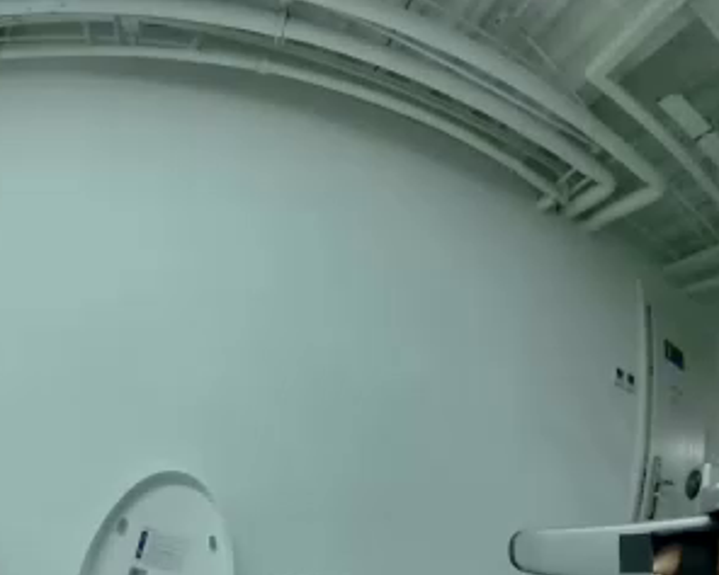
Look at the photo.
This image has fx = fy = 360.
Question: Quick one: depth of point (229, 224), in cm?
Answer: Around 128.0 centimeters

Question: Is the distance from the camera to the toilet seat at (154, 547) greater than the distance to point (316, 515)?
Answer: No

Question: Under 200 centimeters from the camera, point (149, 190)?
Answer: Yes

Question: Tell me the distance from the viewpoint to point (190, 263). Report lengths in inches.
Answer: Around 46.2 inches

